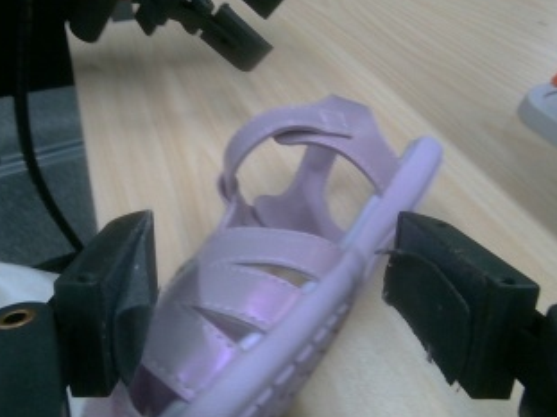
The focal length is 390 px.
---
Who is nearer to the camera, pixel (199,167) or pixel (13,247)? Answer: Pixel (199,167)
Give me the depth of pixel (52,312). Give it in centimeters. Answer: 6.1 cm
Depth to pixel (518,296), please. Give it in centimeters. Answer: 6.9 cm
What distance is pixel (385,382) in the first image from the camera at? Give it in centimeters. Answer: 15.1 cm
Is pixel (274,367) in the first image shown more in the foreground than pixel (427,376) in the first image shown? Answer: Yes
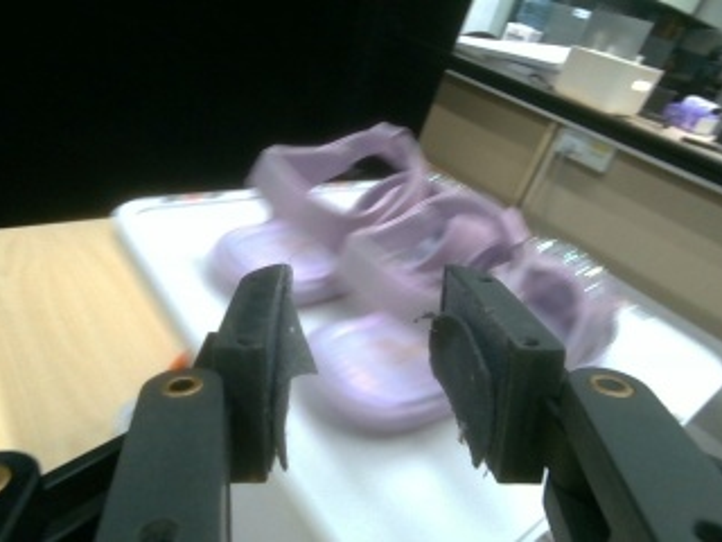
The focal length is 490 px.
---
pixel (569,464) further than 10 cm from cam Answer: No
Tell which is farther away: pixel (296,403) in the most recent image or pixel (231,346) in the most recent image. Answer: Pixel (296,403) in the most recent image
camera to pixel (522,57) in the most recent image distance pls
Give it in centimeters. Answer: 177.2 cm
